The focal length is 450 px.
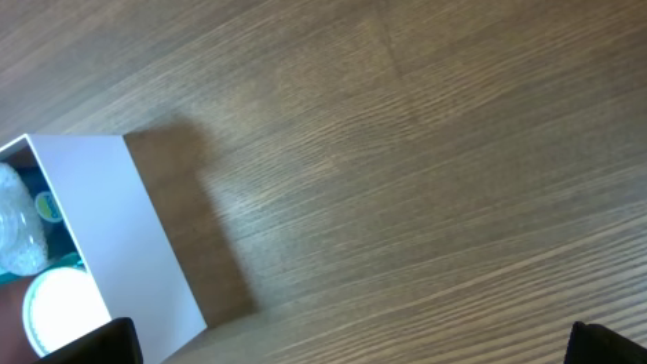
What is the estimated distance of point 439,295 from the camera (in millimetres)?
346

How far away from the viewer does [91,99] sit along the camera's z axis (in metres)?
0.422

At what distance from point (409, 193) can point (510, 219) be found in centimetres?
7.8

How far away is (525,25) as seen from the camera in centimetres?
31.2

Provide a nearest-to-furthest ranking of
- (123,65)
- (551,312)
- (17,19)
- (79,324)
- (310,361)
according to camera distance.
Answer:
1. (551,312)
2. (79,324)
3. (310,361)
4. (123,65)
5. (17,19)

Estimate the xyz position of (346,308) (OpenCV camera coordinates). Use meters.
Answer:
(0.020, 0.104, 0.369)

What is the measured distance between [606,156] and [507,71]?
0.309 ft

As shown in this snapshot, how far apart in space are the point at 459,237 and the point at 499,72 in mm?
128

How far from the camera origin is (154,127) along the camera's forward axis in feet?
1.332

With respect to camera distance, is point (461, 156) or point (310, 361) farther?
point (310, 361)

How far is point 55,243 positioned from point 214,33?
0.203 metres

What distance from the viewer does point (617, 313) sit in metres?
0.309

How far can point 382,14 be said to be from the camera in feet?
1.118

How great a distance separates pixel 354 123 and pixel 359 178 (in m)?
0.044

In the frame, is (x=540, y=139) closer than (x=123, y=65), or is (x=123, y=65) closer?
(x=540, y=139)

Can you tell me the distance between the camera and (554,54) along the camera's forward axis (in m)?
0.307

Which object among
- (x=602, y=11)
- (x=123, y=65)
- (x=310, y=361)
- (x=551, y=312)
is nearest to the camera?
(x=602, y=11)

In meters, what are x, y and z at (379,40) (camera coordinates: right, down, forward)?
(0.044, -0.110, 0.343)

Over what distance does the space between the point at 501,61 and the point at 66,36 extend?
0.381 metres

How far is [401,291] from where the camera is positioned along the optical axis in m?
0.355

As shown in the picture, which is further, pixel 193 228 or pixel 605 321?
pixel 193 228

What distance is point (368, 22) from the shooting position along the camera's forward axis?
344 millimetres

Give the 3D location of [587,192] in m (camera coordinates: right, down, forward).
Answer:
(0.193, 0.008, 0.309)
